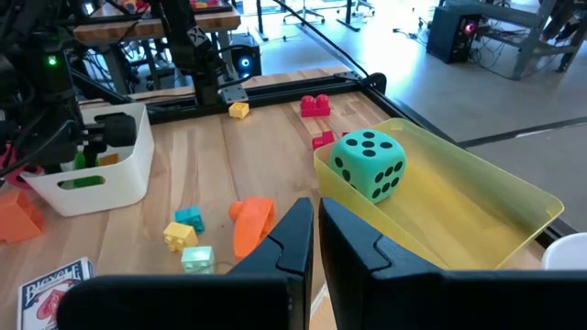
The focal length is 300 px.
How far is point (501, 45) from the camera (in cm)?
334.8
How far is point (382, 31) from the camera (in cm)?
430.2
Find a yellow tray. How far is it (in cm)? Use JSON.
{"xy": [463, 214], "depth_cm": 41.5}
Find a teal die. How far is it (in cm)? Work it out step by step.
Location: (368, 156)
Edge pixels: (342, 137), (397, 183)
Span in pixels = √((397 - 342)² + (183 - 137)²) = 72 px
True span ≈ 10.2 cm
Depth = focal length · true span / span in pixels = 300 · 10.2 / 72 = 42.5 cm
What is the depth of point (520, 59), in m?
2.848
